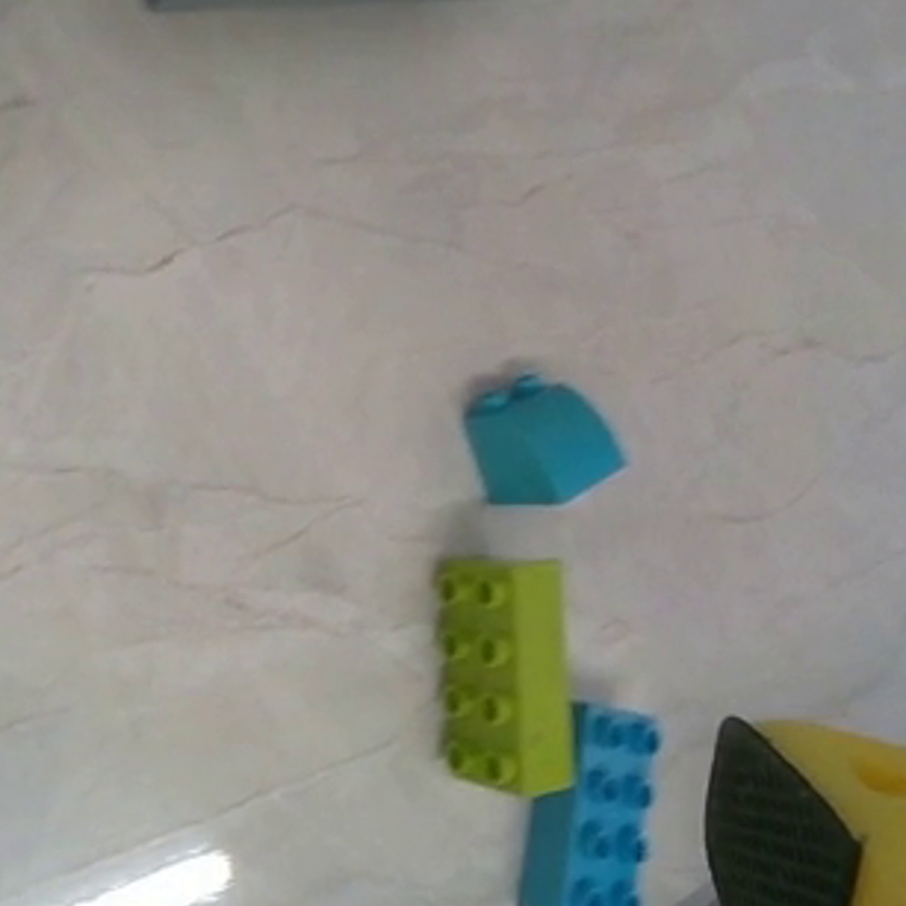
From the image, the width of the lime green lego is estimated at 3.5 centimetres.
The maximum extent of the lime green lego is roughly 6.2 centimetres.
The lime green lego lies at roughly 32.5 centimetres from the camera.
